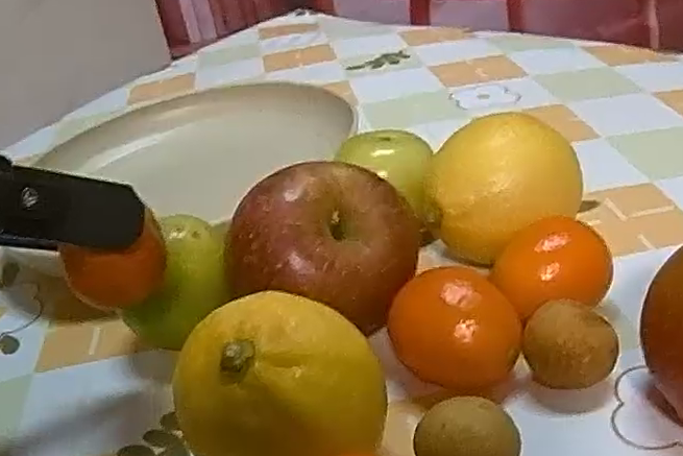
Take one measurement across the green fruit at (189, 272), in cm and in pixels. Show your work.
Actual size ≈ 4.8 cm
Edge pixels: (159, 347), (209, 224)
Size in pixels = √((209 − 159)² + (347 − 224)²) = 133 px
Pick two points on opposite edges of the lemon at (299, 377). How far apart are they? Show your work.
Actual size ≈ 5.1 cm
Edge pixels: (183, 438), (367, 342)
Size in pixels = √((367 − 183)² + (438 − 342)²) = 208 px
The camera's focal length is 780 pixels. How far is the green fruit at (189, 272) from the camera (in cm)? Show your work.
Depth = focal length × actual size ÷ size in pixels = 780 × 4.8 ÷ 133 = 28.2 cm
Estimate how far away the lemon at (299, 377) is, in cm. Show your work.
Depth = focal length × actual size ÷ size in pixels = 780 × 5.1 ÷ 208 = 19.1 cm
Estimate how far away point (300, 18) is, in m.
0.713
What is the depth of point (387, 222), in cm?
25.0
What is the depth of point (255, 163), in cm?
40.4
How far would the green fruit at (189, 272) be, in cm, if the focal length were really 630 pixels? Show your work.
Depth = focal length × actual size ÷ size in pixels = 630 × 4.8 ÷ 133 = 22.7 cm
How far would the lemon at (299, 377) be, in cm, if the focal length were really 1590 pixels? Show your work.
Depth = focal length × actual size ÷ size in pixels = 1590 × 5.1 ÷ 208 = 39.0 cm
